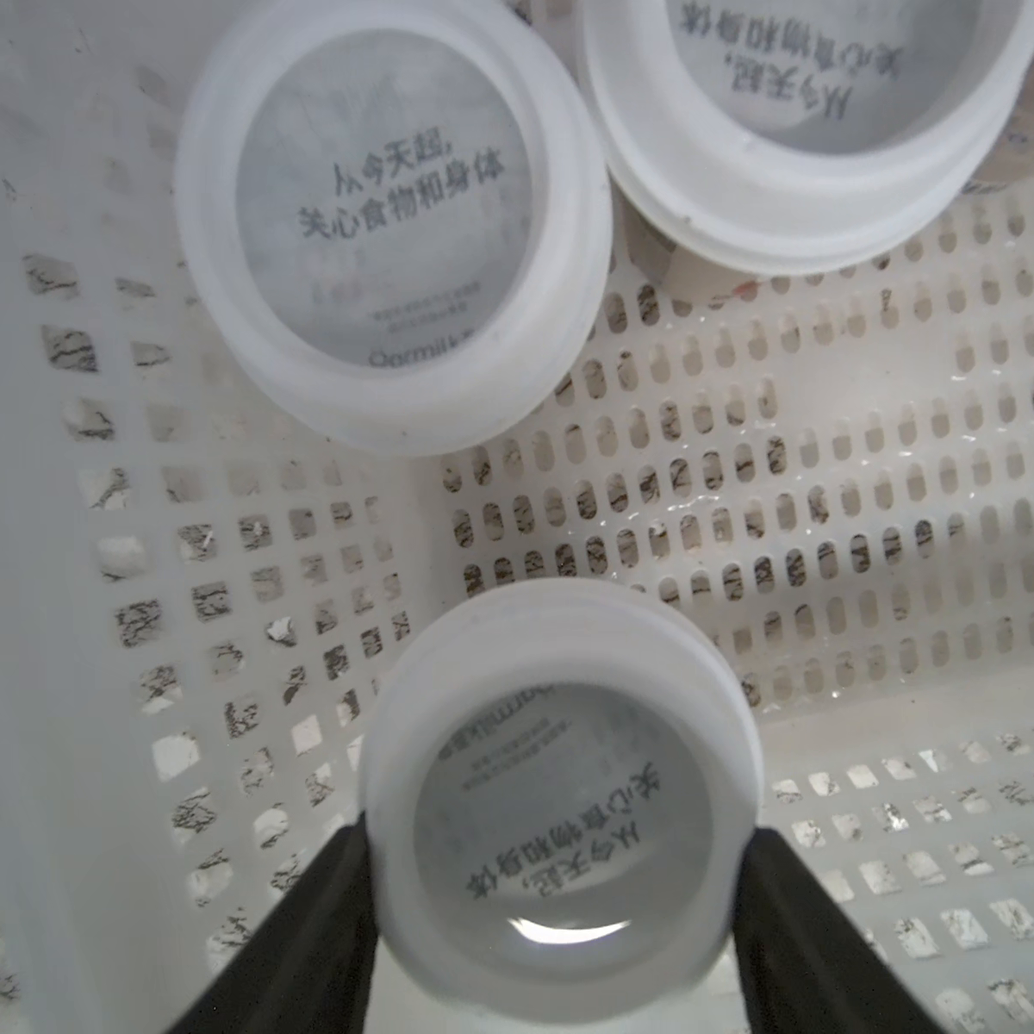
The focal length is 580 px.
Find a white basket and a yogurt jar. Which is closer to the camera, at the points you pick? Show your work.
White basket: at (918, 468), depth ≈ 17.0 cm
Yogurt jar: at (396, 196), depth ≈ 8.9 cm
Compare the depths: 8.9 < 17.0
Answer: yogurt jar
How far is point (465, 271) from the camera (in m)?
0.092
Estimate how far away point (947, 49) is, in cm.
8.6
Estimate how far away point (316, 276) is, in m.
0.092
